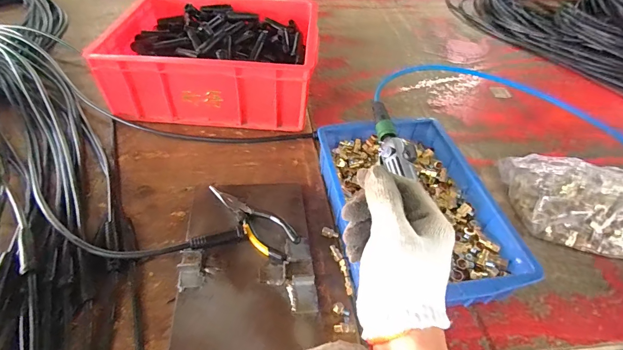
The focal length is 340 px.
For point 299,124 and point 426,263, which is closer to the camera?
point 426,263

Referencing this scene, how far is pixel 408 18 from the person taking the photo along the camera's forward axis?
1.072 metres

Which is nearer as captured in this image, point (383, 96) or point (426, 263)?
point (426, 263)

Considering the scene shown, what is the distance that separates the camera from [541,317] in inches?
18.11

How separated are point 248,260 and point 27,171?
42.9cm

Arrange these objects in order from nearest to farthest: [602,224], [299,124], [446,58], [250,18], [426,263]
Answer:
1. [426,263]
2. [602,224]
3. [299,124]
4. [250,18]
5. [446,58]

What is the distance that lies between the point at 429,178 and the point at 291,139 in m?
0.259

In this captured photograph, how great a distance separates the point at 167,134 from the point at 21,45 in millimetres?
508

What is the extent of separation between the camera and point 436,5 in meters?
1.147

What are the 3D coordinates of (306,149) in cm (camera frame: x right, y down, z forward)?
(-1.3, -4.9, 63.2)

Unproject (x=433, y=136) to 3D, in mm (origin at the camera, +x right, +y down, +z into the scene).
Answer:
(201, -65, 582)

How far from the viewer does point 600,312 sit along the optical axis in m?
0.475

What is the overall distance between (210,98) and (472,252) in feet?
1.581

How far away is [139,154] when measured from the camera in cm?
59.0

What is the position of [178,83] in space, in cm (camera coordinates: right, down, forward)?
(-24.2, -16.6, 58.1)

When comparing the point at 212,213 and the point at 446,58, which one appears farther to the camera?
the point at 446,58

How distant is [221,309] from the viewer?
0.414 meters

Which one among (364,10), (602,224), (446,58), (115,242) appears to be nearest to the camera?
(115,242)

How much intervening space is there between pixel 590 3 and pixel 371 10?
657 mm

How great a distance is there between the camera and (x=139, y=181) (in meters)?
0.549

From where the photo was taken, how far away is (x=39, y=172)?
1.756 ft

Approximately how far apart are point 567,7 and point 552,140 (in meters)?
0.674

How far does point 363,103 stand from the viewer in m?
0.740
